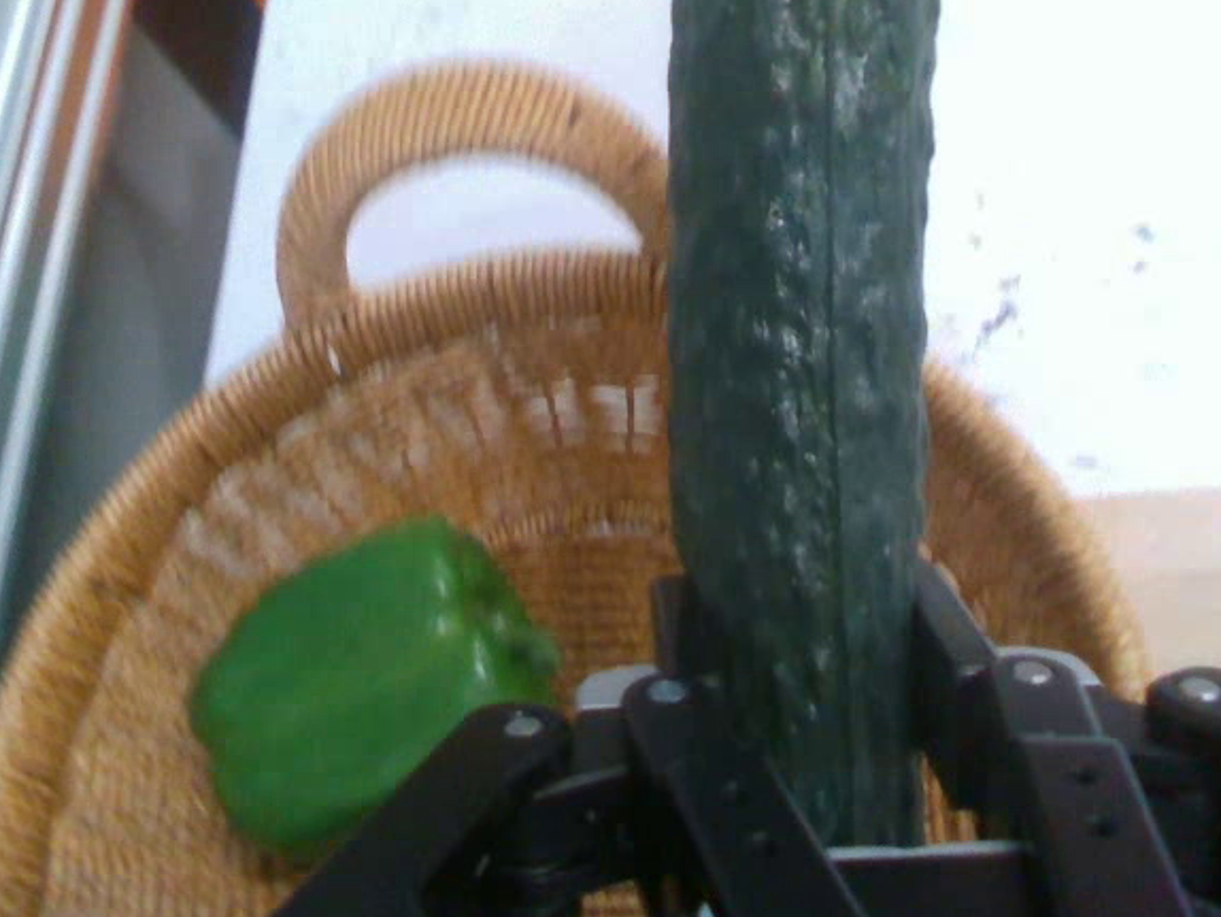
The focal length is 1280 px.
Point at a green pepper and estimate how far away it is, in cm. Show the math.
Pixel: (369, 684)
Opposite edges: (212, 779), (507, 580)
Size in pixels = √((507 - 212)² + (779 - 580)²) = 356 px
Physical size ≈ 8.6 cm
Depth = focal length · physical size / size in pixels = 1280 · 8.6 / 356 = 30.9 cm
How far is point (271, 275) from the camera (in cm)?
44.3
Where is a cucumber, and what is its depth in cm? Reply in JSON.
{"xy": [805, 345], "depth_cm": 14.7}
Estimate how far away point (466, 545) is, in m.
0.32
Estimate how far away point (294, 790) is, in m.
0.30
